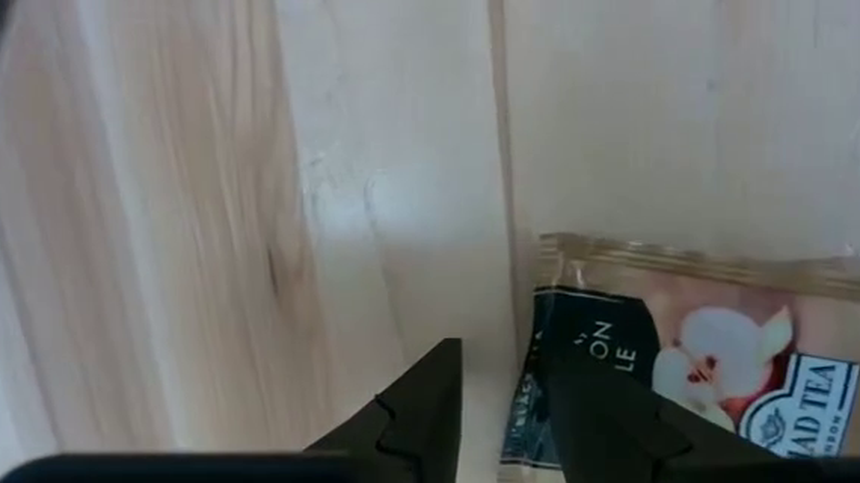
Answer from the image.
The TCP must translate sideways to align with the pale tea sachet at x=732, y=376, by 46 millimeters right.
